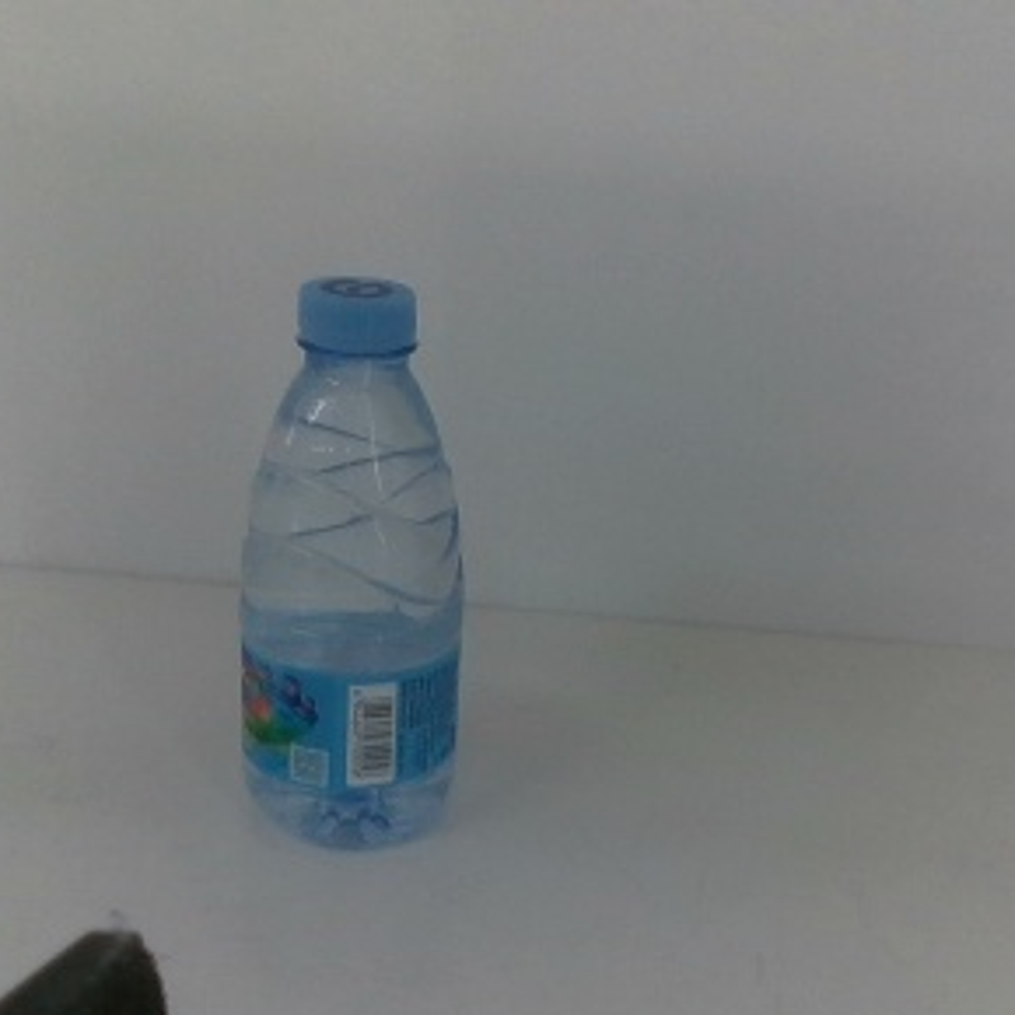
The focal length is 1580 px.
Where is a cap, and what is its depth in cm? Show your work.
Pixel: (355, 313)
Endpoints: (299, 316), (414, 316)
Size in pixels = 414 - 299 = 115 px
True size: about 3.1 cm
Distance from the camera = focal length * true size / size in pixels = 1580 * 3.1 / 115 = 42.6 cm
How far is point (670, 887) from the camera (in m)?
0.480
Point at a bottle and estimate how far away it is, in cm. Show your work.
Pixel: (355, 519)
Endpoints: (351, 278), (351, 848)
Size in pixels = 848 - 278 = 570 px
True size: about 16.9 cm
Distance from the camera = focal length * true size / size in pixels = 1580 * 16.9 / 570 = 46.8 cm
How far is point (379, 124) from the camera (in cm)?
58.1
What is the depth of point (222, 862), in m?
0.465
